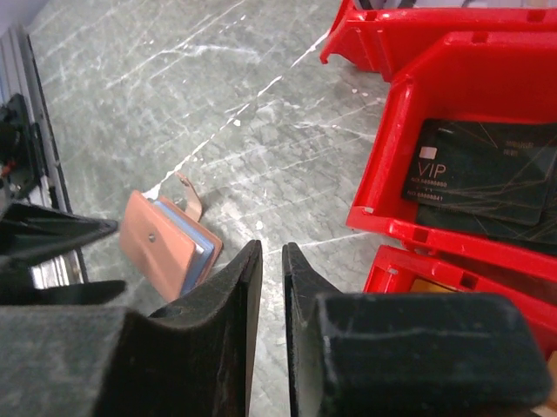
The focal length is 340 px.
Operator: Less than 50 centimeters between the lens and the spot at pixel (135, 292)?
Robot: yes
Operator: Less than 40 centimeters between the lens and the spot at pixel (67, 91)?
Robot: no
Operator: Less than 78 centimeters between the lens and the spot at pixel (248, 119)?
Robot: yes
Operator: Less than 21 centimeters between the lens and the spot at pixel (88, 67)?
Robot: no
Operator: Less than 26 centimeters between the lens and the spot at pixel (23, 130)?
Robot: no
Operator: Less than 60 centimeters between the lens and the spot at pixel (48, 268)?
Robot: yes
